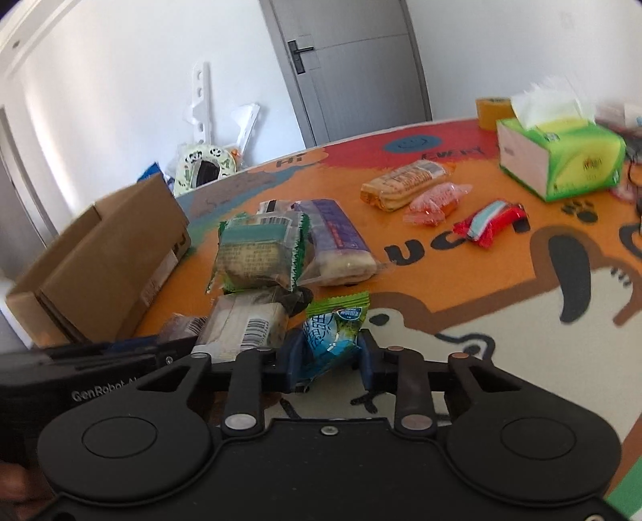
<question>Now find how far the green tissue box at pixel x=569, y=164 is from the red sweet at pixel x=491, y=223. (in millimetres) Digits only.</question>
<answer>113</answer>
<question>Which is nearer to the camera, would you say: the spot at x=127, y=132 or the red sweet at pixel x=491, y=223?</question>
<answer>red sweet at pixel x=491, y=223</answer>
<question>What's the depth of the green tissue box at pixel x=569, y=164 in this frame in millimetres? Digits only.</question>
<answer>197</answer>
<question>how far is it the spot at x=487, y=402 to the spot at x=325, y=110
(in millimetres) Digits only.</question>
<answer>1964</answer>
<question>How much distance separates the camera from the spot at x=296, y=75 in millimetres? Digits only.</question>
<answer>1585</answer>
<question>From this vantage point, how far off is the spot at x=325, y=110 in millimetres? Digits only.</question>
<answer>1739</answer>
